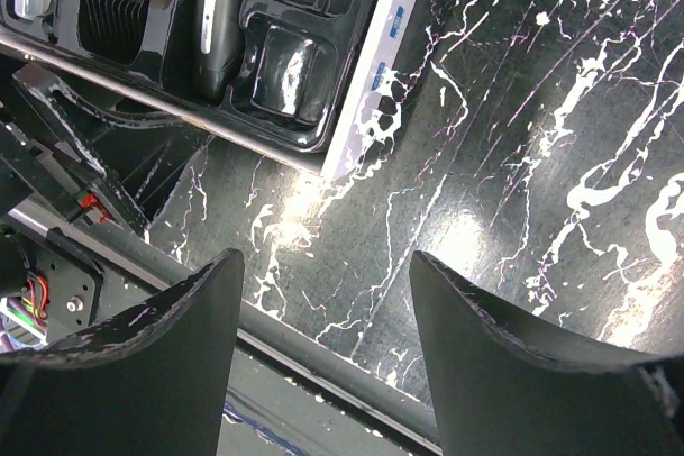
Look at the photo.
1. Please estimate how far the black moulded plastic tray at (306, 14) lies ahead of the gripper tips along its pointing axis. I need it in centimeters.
13.8 centimeters.
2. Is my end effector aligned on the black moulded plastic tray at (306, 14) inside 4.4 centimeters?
yes
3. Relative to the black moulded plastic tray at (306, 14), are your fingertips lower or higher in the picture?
Lower.
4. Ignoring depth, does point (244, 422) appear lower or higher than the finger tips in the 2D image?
Lower.
